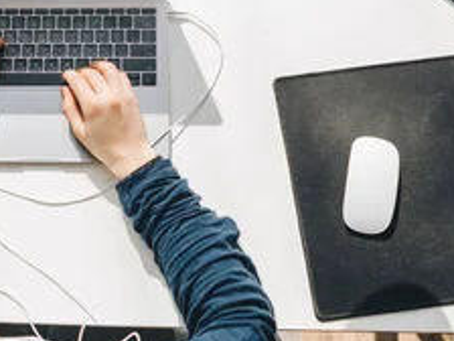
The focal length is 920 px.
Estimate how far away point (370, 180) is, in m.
1.025
